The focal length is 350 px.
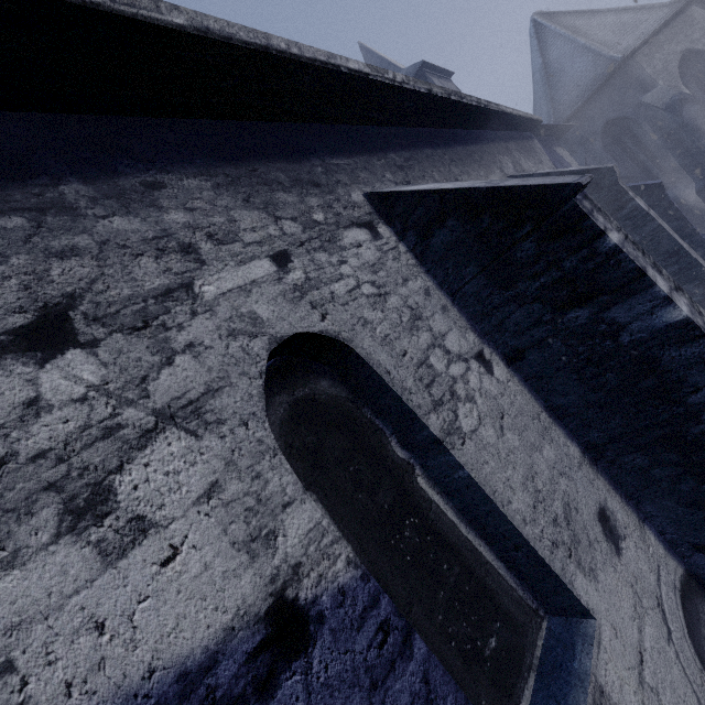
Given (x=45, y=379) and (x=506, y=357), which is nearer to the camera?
(x=45, y=379)

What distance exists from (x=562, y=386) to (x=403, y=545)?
1955 mm

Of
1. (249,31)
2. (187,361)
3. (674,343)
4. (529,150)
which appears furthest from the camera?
(529,150)

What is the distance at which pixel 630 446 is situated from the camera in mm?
2947

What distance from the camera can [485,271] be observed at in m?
2.99

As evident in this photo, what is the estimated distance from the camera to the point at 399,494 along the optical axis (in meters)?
2.34

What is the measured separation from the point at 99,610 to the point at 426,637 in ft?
5.51

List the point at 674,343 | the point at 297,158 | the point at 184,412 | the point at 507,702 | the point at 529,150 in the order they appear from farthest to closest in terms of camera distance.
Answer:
the point at 529,150 → the point at 297,158 → the point at 674,343 → the point at 507,702 → the point at 184,412

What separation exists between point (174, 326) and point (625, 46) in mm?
18675

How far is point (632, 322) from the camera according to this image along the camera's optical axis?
2549mm

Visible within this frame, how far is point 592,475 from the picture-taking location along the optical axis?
3041 millimetres

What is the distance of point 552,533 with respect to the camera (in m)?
2.43

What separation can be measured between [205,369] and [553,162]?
1104 centimetres

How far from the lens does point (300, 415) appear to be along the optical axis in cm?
223

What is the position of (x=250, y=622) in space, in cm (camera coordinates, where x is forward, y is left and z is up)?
(134, 39, -102)

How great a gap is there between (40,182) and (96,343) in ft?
3.09

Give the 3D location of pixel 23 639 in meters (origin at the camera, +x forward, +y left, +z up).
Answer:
(1.04, 0.97, -0.85)

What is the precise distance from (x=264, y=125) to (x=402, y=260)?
5.46 ft

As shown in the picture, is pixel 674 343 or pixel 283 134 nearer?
pixel 674 343

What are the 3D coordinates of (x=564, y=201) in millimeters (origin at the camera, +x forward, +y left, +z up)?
(2441, -1469, 1049)

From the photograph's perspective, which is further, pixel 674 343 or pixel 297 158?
pixel 297 158

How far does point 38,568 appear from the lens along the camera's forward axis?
1122 millimetres

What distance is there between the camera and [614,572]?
2.57 metres
